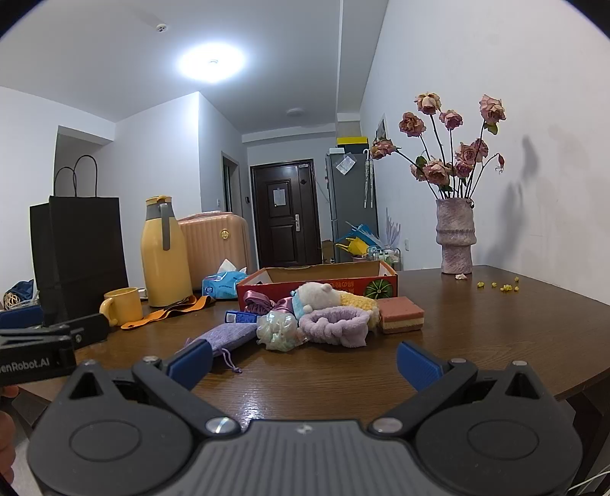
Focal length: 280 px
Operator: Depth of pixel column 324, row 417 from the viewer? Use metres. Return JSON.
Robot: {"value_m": 0.247}
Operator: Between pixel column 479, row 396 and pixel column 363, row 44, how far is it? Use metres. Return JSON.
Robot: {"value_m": 2.789}
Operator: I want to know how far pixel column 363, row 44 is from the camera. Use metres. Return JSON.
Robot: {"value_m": 1.864}
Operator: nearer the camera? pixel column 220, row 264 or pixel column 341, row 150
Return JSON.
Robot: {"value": "pixel column 220, row 264"}
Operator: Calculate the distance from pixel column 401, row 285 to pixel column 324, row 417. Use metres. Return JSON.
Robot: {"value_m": 0.545}
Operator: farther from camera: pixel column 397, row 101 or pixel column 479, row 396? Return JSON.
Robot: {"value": "pixel column 397, row 101"}
